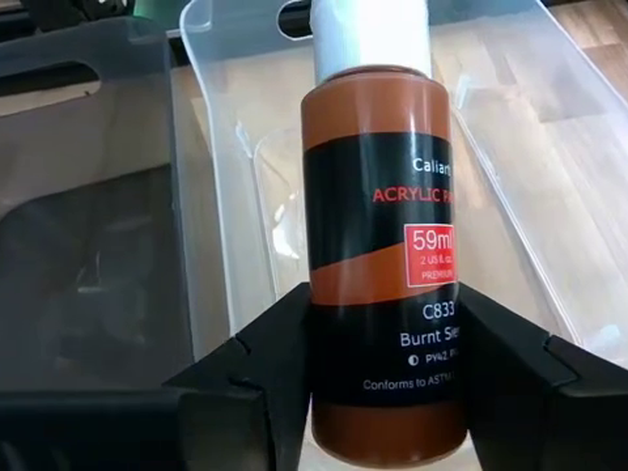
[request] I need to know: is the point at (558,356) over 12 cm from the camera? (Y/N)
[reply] N
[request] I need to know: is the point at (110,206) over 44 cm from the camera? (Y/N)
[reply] N
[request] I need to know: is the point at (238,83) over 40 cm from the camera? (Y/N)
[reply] N
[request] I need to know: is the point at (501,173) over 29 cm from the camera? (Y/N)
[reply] N
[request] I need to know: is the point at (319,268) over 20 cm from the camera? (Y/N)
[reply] N
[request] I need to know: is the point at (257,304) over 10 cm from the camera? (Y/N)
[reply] Y
